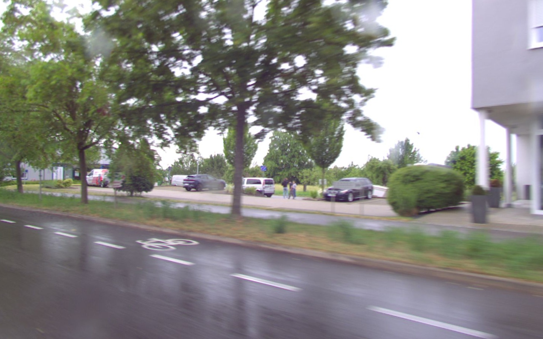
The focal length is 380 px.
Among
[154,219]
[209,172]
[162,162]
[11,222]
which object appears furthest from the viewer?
[209,172]

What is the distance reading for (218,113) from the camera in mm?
10410

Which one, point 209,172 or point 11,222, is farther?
point 209,172

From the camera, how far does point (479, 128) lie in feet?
36.2

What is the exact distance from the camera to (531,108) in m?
11.4

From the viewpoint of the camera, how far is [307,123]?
35.0ft

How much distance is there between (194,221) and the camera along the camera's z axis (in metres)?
9.36

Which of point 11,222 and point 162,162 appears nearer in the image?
point 11,222

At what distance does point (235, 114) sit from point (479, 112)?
6.96 m

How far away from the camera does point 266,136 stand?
36.3 feet

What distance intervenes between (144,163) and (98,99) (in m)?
3.67

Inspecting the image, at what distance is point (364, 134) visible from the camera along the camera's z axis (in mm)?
10066

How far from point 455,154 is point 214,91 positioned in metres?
40.5

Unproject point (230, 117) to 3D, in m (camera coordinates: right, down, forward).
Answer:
(-1.33, -1.62, 11.95)

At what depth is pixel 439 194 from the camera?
43.0 feet

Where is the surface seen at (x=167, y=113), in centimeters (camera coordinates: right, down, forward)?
(-277, -146, 984)

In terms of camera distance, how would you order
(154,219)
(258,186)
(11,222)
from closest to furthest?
(154,219)
(11,222)
(258,186)

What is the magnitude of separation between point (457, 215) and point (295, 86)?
6.26 metres

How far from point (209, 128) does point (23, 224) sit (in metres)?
6.13

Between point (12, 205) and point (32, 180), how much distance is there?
43514 mm

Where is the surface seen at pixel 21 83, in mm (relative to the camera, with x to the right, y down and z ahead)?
(-8099, -2720, 11720)

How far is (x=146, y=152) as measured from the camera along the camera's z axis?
47.9 ft

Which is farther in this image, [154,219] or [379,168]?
[379,168]
